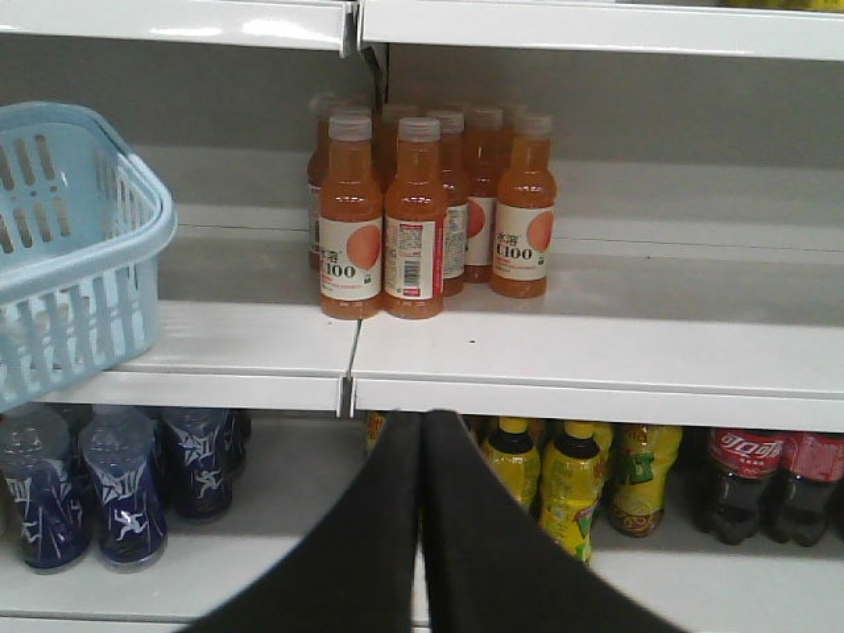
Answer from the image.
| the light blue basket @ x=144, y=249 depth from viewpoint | 506 millimeters |
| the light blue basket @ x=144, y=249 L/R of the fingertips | left |
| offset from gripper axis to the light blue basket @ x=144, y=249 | left by 206 millimeters; down by 77 millimeters |
